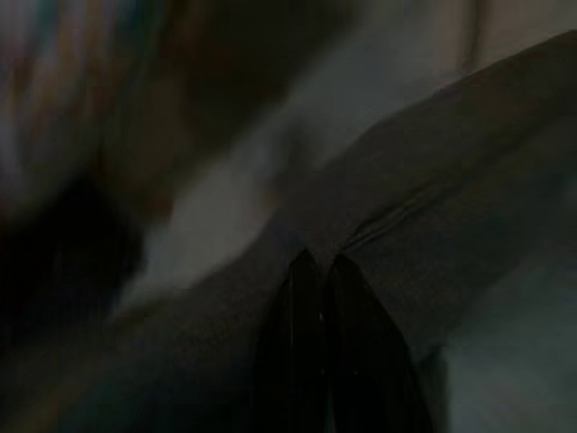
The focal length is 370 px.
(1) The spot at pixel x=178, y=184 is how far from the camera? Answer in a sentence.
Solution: The z-distance from the camera to the spot at pixel x=178, y=184 is 88.7 cm.
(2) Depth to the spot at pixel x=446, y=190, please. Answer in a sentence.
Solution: The camera sees the spot at pixel x=446, y=190 at a depth of 11.4 cm.
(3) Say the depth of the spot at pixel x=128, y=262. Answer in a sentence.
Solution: The camera's distance to the spot at pixel x=128, y=262 comes out to 90.3 cm.
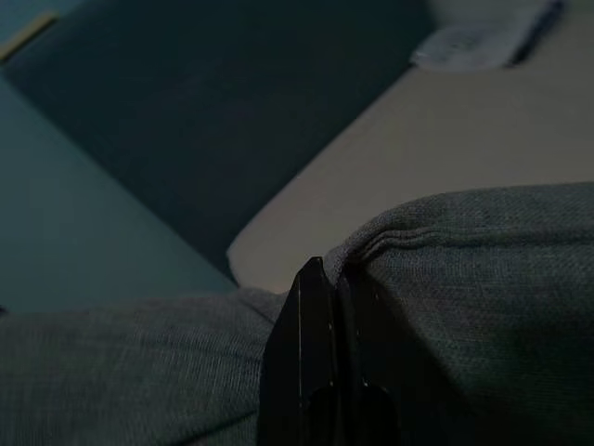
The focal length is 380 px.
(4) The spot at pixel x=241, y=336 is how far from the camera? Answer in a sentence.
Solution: The z-distance from the camera to the spot at pixel x=241, y=336 is 10.0 cm.
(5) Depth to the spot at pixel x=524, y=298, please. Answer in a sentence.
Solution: The camera sees the spot at pixel x=524, y=298 at a depth of 7.7 cm.
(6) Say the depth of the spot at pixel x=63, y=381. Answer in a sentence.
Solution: The camera's distance to the spot at pixel x=63, y=381 comes out to 10.1 cm.
